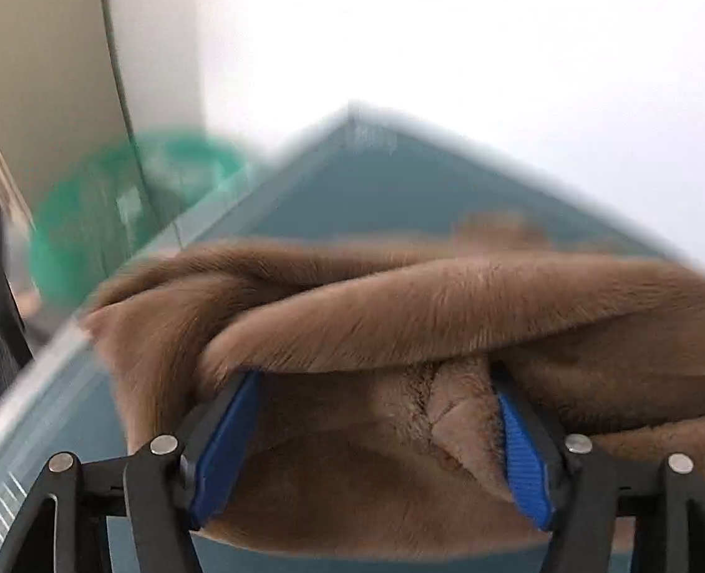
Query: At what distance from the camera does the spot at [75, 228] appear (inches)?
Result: Approximately 21.5 in.
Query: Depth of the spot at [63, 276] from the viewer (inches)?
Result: Approximately 19.6 in.
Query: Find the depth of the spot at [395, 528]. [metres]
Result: Approximately 0.098 m.
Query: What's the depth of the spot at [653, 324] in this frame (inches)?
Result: Approximately 3.4 in.
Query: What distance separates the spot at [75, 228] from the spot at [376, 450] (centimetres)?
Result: Approximately 68.1 cm.
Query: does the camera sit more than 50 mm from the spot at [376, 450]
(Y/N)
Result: Y.
